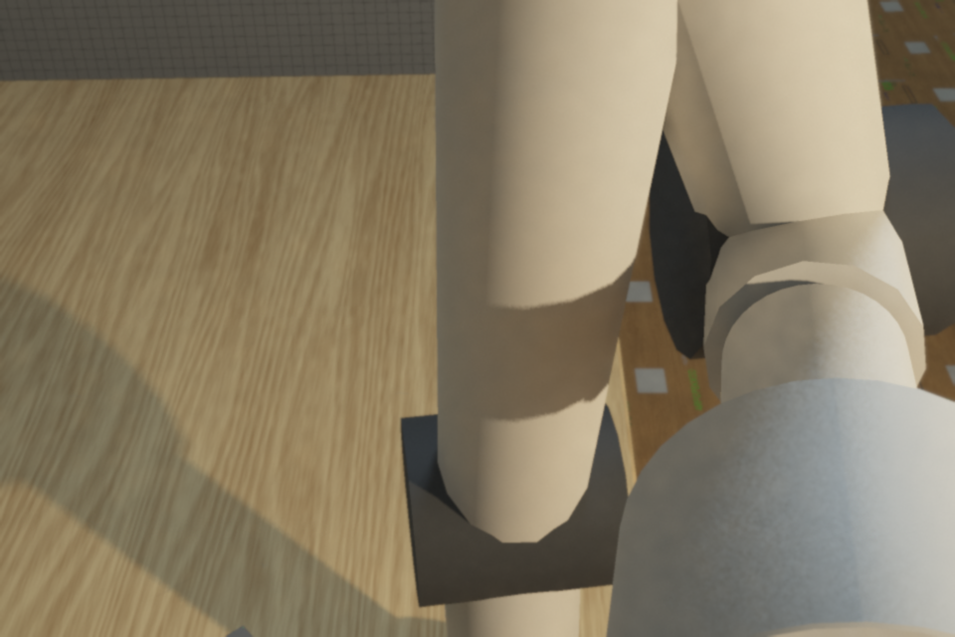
[request] Along the viewing direction, how far away is the surface at (464, 600) in inches?
[reply] 17.2 in, roughly.
[request] How far back from the lens is the surface at (831, 164) in inches?
[reply] Somewhere near 11.5 in.
[request] What depth does the camera see the surface at (846, 200) at in inches?
[reply] Around 12.1 in.
